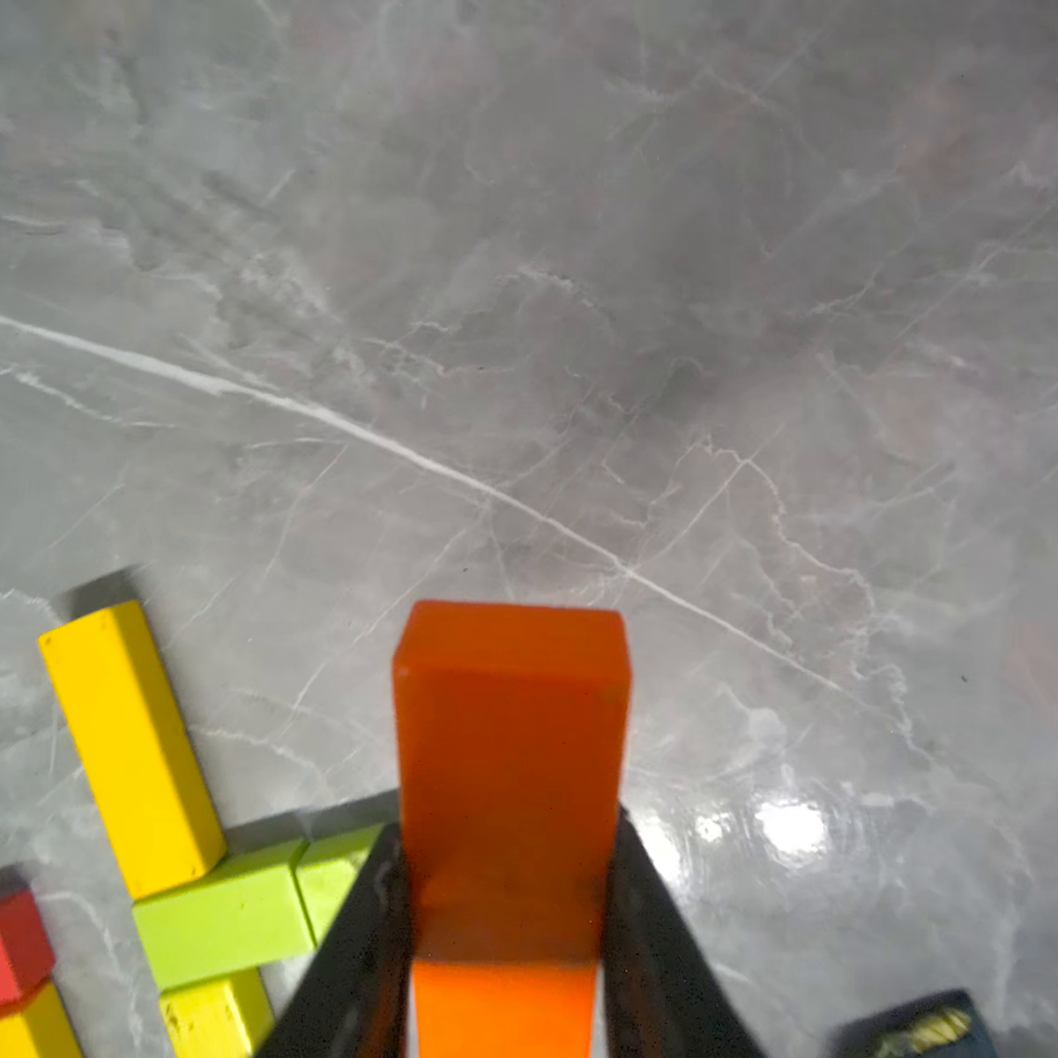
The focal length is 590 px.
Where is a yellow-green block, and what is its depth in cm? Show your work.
Position in the image: (225, 923)
Endpoints: (216, 869), (243, 968)
Apparent size = √((243 − 216)² + (968 − 869)²) = 103 px
Physical size ≈ 3.3 cm
Distance from the camera = focal length × physical size / apparent size = 590 × 3.3 / 103 = 18.9 cm
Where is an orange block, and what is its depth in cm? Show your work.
Position in the image: (512, 681)
Endpoints: (403, 827), (613, 836)
Apparent size = √((613 − 403)² + (836 − 827)²) = 210 px
Physical size ≈ 2.7 cm
Distance from the camera = focal length × physical size / apparent size = 590 × 2.7 / 210 = 7.6 cm
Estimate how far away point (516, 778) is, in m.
0.074
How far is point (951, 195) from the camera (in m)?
0.180
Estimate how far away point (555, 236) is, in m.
0.193
